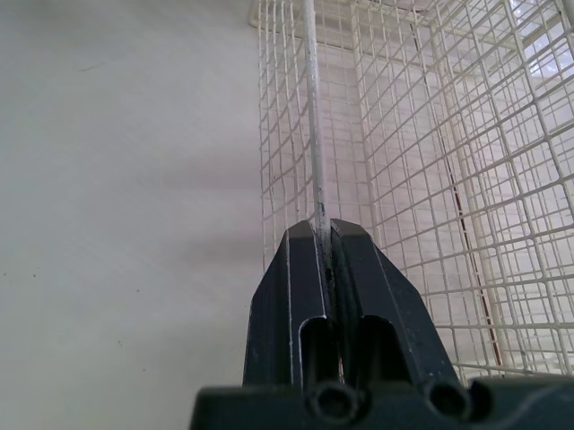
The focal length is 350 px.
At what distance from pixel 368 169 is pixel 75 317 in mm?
184

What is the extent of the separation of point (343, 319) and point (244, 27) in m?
0.222

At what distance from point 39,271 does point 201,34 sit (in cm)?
16.4

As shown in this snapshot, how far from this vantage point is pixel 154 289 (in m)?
0.170

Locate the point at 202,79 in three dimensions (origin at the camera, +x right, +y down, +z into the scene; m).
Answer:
(-0.052, -0.081, 0.211)

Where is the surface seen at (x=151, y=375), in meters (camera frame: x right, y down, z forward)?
(-0.063, 0.075, 0.159)

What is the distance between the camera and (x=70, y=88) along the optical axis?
0.595ft

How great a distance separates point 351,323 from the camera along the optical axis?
0.211 feet

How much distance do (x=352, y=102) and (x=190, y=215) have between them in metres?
0.139

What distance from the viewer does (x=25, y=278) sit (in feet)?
0.503

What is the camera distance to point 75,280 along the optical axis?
16.0 cm

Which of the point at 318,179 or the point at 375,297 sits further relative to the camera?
the point at 318,179

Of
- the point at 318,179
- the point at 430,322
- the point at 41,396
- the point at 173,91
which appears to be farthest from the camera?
the point at 173,91

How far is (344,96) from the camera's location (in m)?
0.246

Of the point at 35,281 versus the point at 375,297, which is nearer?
the point at 375,297

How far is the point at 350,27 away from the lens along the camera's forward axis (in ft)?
0.852

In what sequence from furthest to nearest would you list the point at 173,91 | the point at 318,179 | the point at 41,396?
the point at 173,91 > the point at 41,396 > the point at 318,179

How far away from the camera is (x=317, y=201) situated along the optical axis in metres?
0.088

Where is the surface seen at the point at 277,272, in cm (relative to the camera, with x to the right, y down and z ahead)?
(-0.2, 1.2, 7.2)

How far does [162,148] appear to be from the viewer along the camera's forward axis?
0.190 metres

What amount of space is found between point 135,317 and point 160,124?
10.4 cm

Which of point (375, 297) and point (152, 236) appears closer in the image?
point (375, 297)
